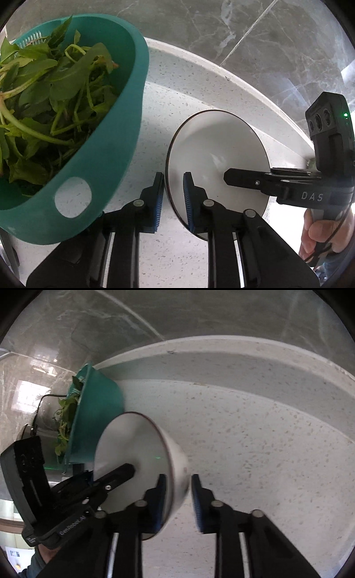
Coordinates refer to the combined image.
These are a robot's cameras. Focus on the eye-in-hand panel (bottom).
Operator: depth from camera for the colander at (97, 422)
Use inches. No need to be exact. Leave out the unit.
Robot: 7
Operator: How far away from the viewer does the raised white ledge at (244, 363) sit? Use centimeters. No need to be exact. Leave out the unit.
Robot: 9
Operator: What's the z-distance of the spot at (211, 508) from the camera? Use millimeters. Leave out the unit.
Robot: 74
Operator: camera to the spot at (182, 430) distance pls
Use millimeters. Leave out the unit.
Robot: 139
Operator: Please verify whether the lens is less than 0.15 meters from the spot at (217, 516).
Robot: yes
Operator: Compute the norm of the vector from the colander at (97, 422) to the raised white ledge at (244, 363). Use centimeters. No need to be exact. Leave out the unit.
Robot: 19
